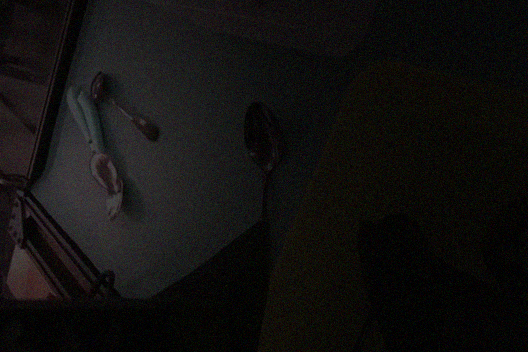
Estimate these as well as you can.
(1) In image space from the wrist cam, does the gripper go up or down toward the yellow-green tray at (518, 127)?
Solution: up
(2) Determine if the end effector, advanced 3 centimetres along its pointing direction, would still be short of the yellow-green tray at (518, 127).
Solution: yes
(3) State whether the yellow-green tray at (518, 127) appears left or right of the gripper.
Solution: right
